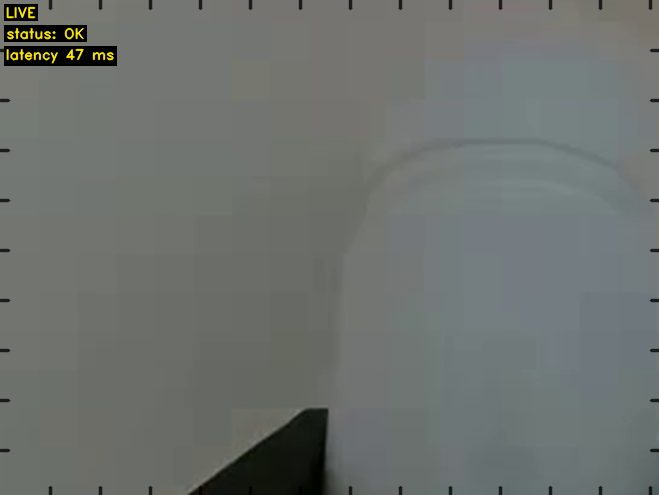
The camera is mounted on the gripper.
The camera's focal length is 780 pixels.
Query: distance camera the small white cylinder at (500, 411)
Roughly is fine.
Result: Measured from the camera, the small white cylinder at (500, 411) is 3 inches away.
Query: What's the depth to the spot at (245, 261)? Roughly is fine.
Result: The spot at (245, 261) lies at roughly 5 inches from the camera.
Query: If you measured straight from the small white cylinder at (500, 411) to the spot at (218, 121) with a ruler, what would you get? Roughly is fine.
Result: distance from the small white cylinder at (500, 411) to the spot at (218, 121) is roughly 3 inches
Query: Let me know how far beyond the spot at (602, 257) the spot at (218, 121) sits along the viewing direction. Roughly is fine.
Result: The depth of the spot at (218, 121) exceeds that of the spot at (602, 257) by 2 inches.
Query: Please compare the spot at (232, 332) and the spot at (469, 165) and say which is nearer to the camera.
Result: Of the two, the spot at (232, 332) and the spot at (469, 165), the one nearest the camera is the spot at (469, 165).
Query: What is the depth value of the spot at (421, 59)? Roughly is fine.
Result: The spot at (421, 59) is at a depth of 6 inches.
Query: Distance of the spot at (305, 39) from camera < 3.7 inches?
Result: no
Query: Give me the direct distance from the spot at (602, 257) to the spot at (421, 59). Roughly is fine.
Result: The real-world distance between the spot at (602, 257) and the spot at (421, 59) is approximately 3 inches.
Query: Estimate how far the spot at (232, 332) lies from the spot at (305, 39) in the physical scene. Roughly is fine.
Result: The vector from the spot at (305, 39) to the spot at (232, 332) has a length of 2 inches.
